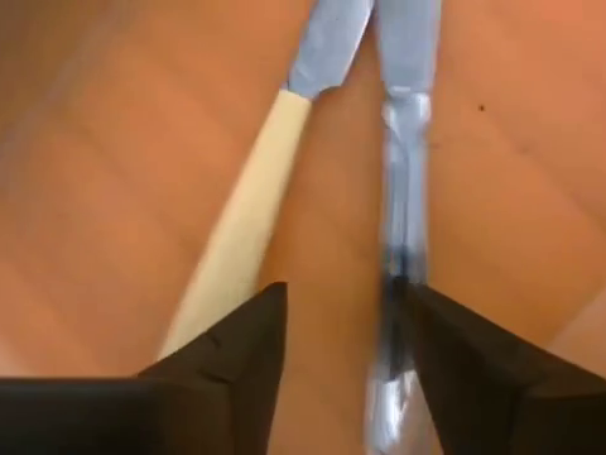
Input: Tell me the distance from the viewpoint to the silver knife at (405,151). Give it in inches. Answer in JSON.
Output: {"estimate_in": 4.5}
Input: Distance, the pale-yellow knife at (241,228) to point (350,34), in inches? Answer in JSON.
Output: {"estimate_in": 2.4}
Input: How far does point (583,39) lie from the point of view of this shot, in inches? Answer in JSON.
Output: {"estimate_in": 4.3}
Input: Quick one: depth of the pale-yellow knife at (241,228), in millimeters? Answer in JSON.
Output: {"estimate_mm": 117}
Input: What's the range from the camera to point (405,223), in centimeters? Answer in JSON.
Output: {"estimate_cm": 11.6}
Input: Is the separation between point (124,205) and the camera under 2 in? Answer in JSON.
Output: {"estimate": false}
